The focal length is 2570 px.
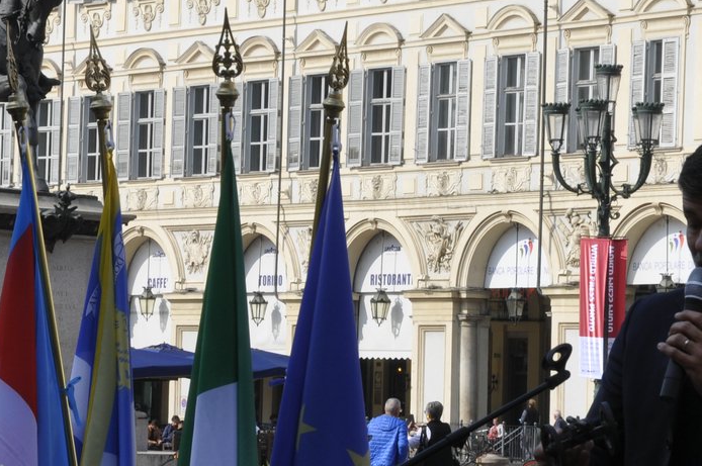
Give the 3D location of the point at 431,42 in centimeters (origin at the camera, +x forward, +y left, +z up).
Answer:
(4402, -138, 325)

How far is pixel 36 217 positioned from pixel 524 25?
1380 inches

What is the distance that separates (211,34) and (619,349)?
139 ft

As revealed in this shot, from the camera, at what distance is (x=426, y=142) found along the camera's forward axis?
43936 mm

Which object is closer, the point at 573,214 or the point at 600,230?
the point at 600,230

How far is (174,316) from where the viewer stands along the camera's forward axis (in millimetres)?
47650

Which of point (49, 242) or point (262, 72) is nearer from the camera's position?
point (49, 242)

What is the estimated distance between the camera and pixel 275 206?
46.0m

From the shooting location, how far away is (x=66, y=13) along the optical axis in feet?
165

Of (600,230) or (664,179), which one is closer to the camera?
(600,230)

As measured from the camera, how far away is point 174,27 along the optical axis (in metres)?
48.4

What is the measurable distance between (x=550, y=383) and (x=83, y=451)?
3.20m

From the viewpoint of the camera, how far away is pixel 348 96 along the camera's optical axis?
144 feet

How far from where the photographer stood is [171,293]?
157ft

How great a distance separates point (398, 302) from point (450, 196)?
2.35 metres

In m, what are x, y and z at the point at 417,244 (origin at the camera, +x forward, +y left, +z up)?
(43.70, -1.12, -0.19)

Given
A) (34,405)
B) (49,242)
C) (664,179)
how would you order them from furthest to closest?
(664,179) > (49,242) > (34,405)

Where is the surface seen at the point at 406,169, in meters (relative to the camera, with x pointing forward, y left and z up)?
(44.09, -0.94, 1.09)

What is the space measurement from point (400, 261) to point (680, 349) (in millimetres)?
39961

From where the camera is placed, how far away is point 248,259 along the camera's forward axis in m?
46.7

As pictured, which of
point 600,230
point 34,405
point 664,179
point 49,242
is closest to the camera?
point 34,405

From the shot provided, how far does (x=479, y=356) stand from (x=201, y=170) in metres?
7.35

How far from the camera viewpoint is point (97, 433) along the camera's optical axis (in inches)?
304
